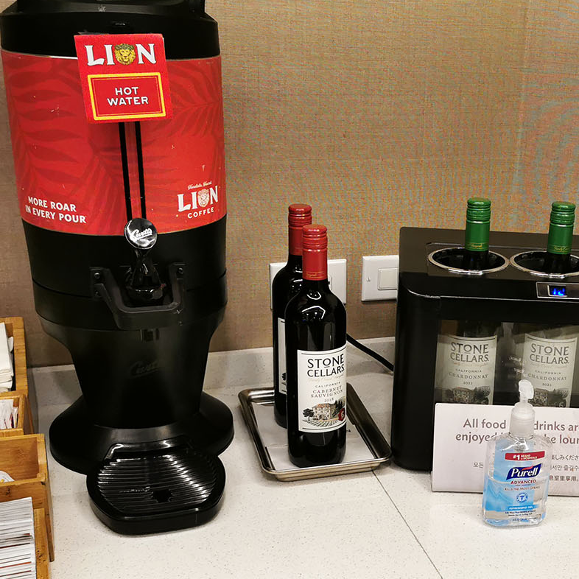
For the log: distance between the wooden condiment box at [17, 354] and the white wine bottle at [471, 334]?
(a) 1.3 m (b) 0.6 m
b

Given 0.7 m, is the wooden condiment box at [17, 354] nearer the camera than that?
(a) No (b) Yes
a

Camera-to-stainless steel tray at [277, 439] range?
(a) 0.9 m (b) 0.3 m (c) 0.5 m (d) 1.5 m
d

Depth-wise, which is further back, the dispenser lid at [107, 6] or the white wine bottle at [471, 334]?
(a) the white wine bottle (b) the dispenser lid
a

